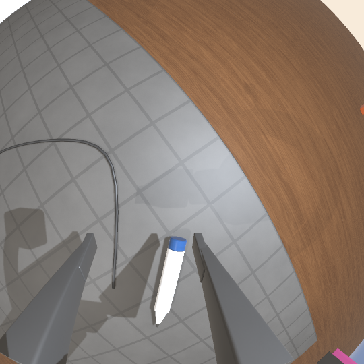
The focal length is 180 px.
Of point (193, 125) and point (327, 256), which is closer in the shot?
point (193, 125)

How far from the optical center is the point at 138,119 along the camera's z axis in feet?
0.661

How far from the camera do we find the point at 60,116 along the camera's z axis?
0.187 m

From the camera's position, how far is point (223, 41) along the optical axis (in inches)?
39.83

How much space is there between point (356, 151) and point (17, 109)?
215.3 cm

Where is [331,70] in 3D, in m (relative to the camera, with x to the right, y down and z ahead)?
(1.567, -1.101, 1.197)

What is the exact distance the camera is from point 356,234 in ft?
3.683

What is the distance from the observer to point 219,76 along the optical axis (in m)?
0.982

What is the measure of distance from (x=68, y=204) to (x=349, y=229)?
6.217 feet

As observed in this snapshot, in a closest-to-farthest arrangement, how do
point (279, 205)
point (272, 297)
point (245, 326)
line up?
point (245, 326) < point (272, 297) < point (279, 205)

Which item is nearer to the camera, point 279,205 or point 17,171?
point 17,171

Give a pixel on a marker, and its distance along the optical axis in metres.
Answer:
(169, 277), 0.179 metres

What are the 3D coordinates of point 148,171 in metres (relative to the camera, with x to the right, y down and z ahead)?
(-0.037, -0.012, 0.200)

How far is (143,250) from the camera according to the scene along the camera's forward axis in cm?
19.4

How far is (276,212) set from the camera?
98.4cm

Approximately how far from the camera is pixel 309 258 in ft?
3.333

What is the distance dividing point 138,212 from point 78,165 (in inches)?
3.49

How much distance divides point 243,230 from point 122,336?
221mm
